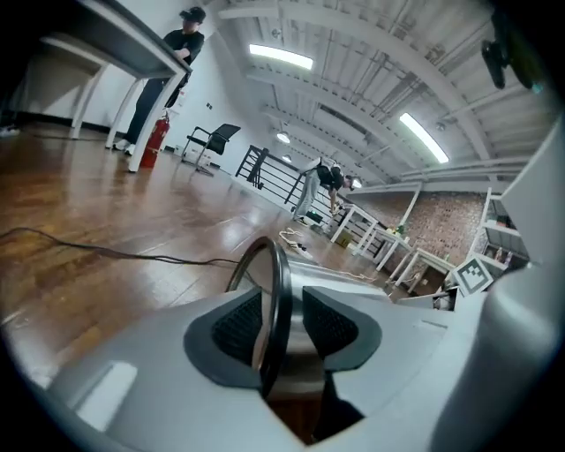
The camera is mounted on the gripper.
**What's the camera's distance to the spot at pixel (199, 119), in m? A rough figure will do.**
2.33 m

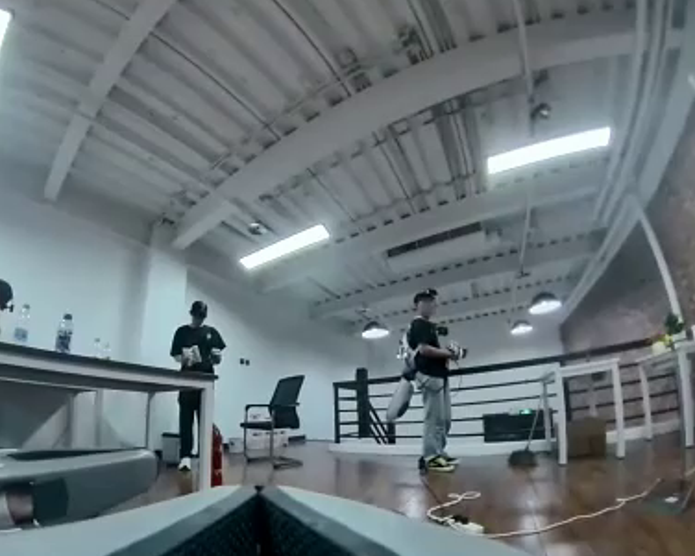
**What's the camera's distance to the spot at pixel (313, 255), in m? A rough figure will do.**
4.45 m

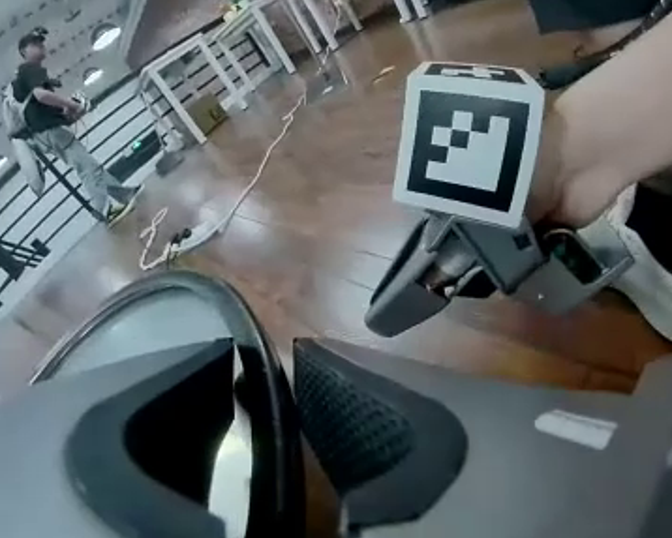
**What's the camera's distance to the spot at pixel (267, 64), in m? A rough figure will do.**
2.95 m

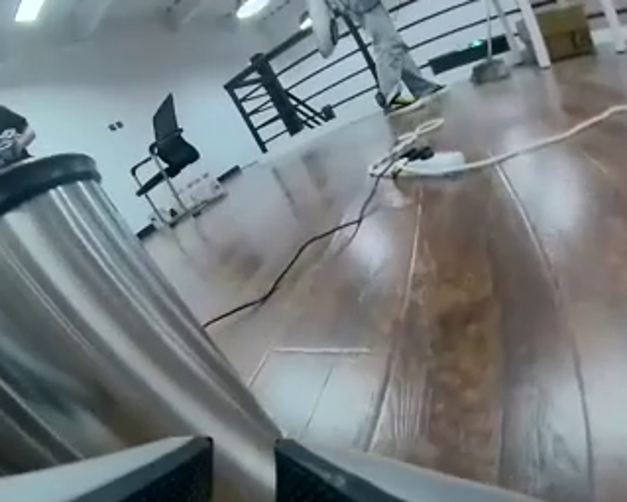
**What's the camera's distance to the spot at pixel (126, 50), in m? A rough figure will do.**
3.24 m

